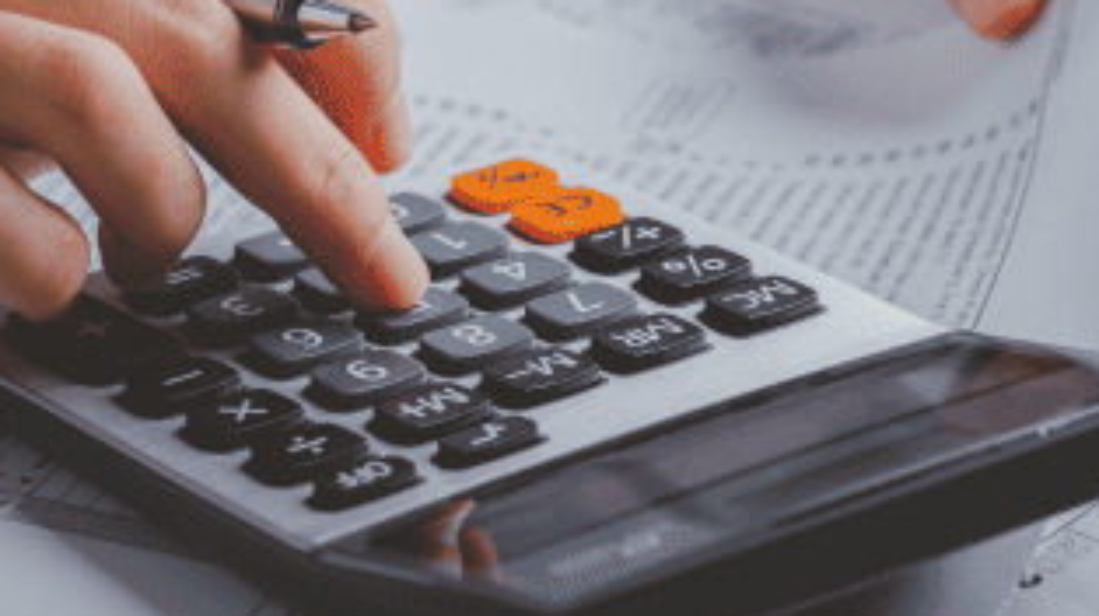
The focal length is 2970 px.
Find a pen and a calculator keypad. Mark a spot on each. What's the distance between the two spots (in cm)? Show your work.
Pen: at (281, 8), depth ≈ 55.0 cm
Calculator keypad: at (421, 358), depth ≈ 54.2 cm
Gap across the image ≈ 6.9 cm
Depth gap = 55.0 - 54.2 = 0.8 cm
Straight-line distance = sqrt(gap across the image^2 + depth gap^2) = sqrt(6.9^2 + 0.8^2) = 6.9 cm
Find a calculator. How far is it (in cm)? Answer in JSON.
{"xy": [565, 421], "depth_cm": 51.7}
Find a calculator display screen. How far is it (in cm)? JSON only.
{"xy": [771, 460], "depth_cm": 49.1}
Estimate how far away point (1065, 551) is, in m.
0.507
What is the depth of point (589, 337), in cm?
54.5
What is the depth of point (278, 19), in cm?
55.1
